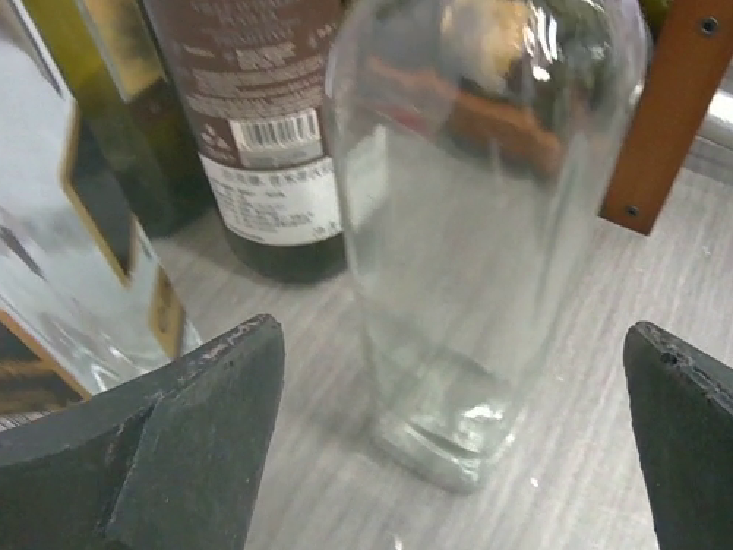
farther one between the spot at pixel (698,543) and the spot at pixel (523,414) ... the spot at pixel (523,414)
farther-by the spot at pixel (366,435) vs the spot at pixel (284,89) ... 2.2 inches
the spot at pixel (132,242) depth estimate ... 8.2 inches
